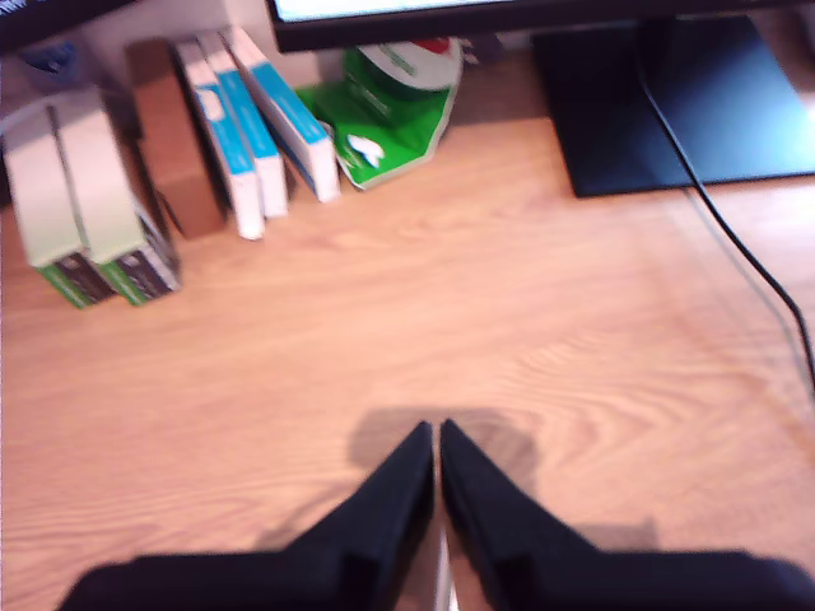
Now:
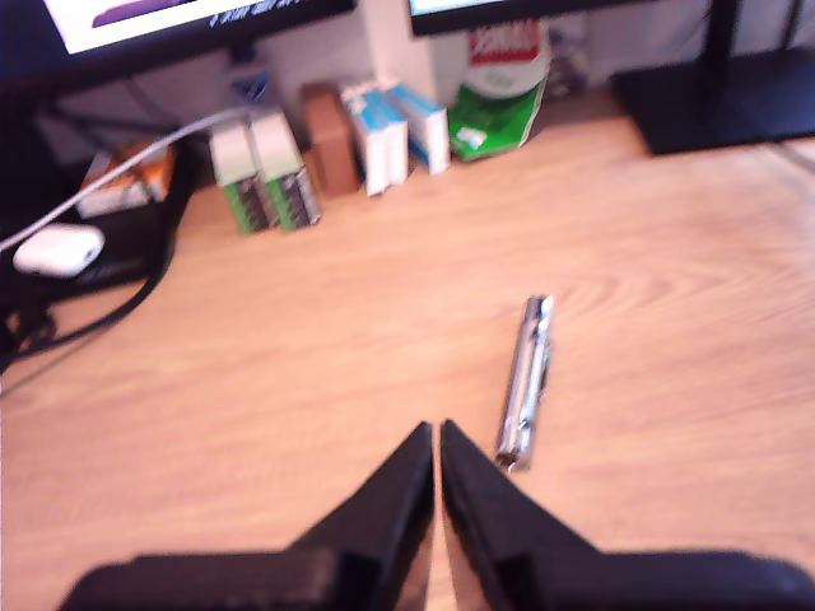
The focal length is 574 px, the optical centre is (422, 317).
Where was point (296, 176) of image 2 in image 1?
[141, 253]
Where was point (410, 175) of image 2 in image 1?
[292, 198]
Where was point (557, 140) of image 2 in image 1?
[468, 153]
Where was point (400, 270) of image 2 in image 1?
[292, 386]
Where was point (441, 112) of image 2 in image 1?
[326, 139]
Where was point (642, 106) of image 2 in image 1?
[567, 106]
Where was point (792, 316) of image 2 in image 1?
[710, 484]
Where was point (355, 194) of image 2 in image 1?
[223, 231]
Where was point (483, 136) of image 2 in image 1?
[380, 148]
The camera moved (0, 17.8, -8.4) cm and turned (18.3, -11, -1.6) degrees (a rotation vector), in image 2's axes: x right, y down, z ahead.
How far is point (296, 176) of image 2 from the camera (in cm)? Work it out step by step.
In image 1: (141, 253)
Lens distortion: small
Corrected for the turn = (141, 253) rotated by (-18.3, 11, 1.6) degrees = (264, 431)
Parallax in y = 431 - 176 = 255 px
Pixels from centre = 431 - 317 = 114 px
Depth = (focal length * move down - pixels from centre * move ahead) / parallax = (574 * 17.8 - 114 * (-8.4)) / 255 = (10217.2 - (-957.6)) / 255 = 11174.8 / 255 = 43.8 cm
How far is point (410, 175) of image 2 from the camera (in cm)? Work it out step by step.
In image 1: (292, 198)
Lens distortion: small
Corrected for the turn = (292, 198) rotated by (-18.3, 11, 1.6) degrees = (407, 383)
Parallax in y = 383 - 175 = 208 px
Pixels from centre = 383 - 317 = 66 px
Depth = (focal length * move down - pixels from centre * move ahead) / parallax = (574 * 17.8 - 66 * (-8.4)) / 208 = (10217.2 - (-554.4)) / 208 = 10771.6 / 208 = 51.8 cm
